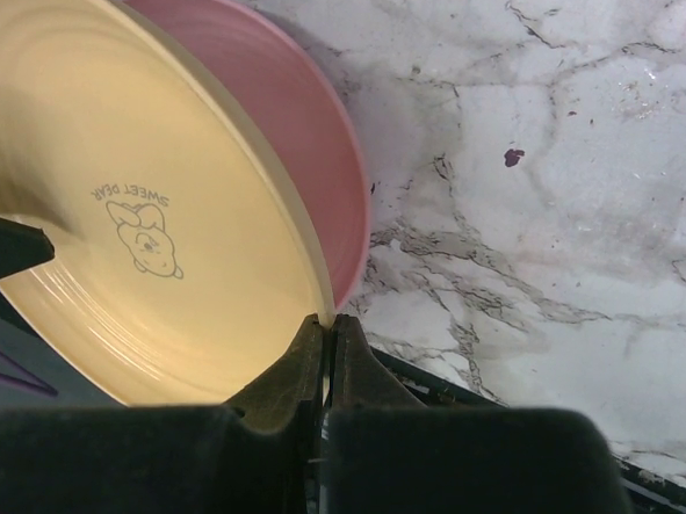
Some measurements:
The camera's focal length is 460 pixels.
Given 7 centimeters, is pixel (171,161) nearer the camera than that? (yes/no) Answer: No.
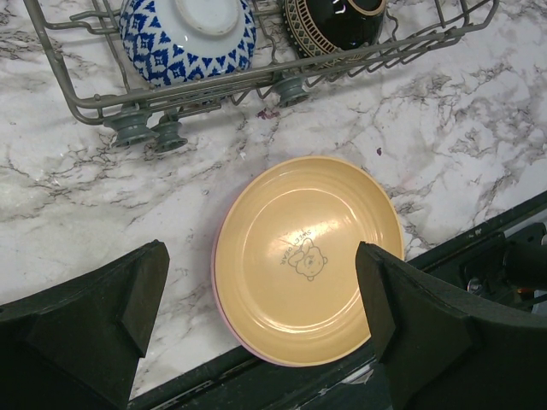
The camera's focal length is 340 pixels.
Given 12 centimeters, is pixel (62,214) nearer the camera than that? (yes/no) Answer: No.
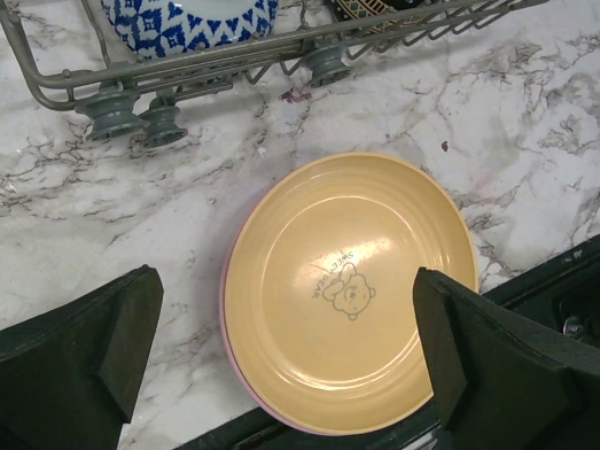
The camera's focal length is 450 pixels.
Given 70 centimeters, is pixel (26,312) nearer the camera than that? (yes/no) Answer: Yes.
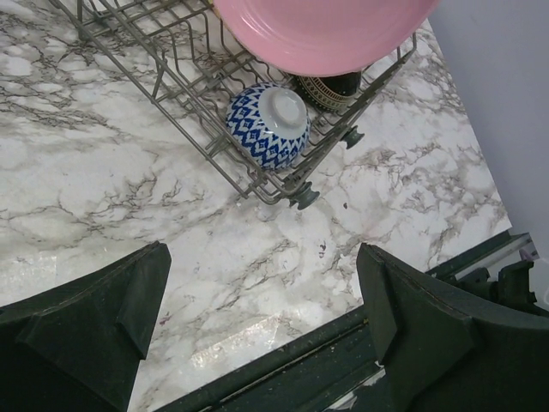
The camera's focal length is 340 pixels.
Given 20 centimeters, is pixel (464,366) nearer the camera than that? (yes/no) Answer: Yes.
